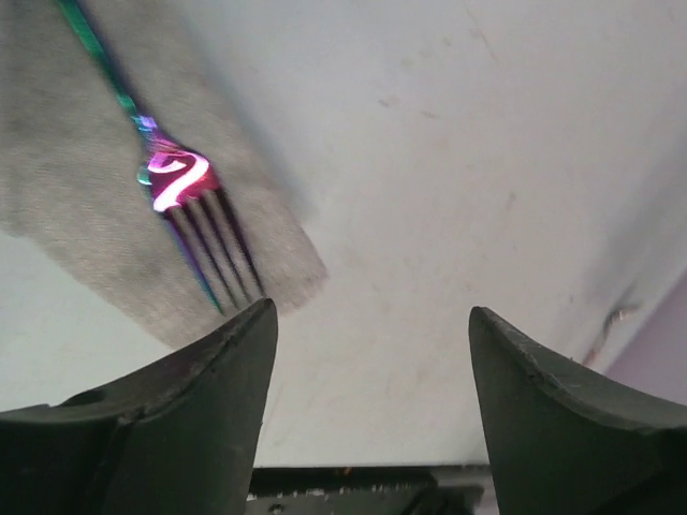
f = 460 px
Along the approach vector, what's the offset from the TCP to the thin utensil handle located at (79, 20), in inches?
2.1 inches.
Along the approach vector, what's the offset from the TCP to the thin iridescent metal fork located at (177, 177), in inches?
1.8 inches.
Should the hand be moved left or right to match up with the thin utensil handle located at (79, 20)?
Left.
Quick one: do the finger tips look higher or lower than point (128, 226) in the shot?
Lower.
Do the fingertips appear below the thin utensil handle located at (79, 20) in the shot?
Yes.
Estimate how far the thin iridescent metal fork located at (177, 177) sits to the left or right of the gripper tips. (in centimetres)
Left by 7.0 centimetres.
